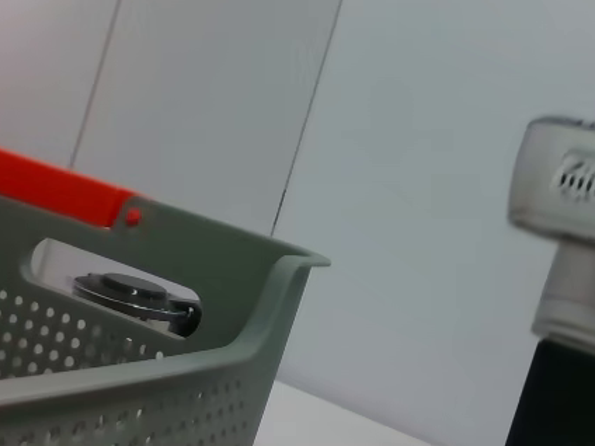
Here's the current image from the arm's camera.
Q1. Need depth of pixel (79, 379) from the camera. Answer in meters.
A1. 0.229 meters

Q2. Please report the distance between the lens and pixel (129, 330). Answer in meters.
A2. 0.448 meters

Q3. depth from camera for pixel (538, 70)
Answer in meters.
A3. 0.892 meters

